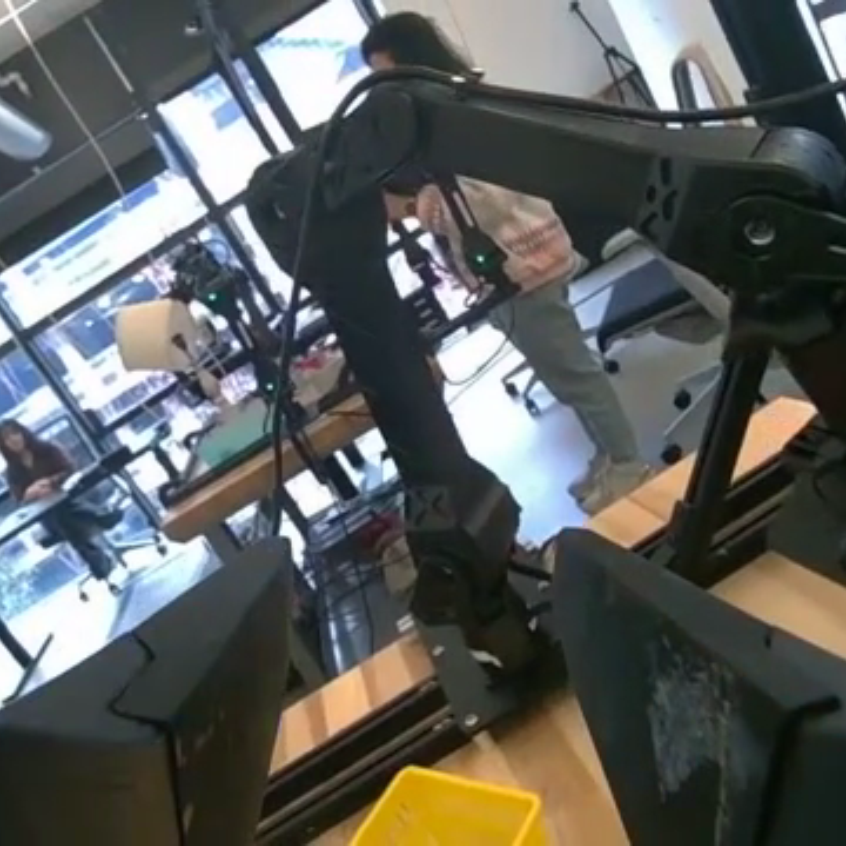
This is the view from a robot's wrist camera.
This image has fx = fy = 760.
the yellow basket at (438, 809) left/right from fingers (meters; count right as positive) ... +0.036
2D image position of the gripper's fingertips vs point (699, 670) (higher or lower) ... higher
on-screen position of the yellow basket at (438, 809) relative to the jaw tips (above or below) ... below
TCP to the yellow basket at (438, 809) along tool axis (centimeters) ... 26.5
